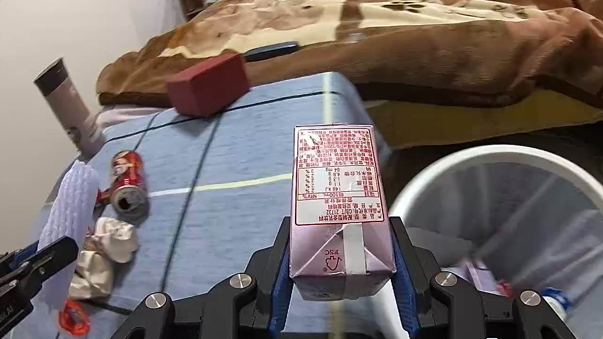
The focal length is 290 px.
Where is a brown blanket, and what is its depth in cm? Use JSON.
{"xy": [484, 33], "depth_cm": 56.6}
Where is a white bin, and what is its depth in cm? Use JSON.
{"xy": [541, 221], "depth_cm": 26.1}
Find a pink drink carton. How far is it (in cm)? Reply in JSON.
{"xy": [340, 236], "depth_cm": 9.6}
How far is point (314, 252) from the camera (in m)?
0.093
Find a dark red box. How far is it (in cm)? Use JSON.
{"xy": [208, 86], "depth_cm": 37.6}
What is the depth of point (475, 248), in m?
0.330
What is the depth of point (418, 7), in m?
0.778
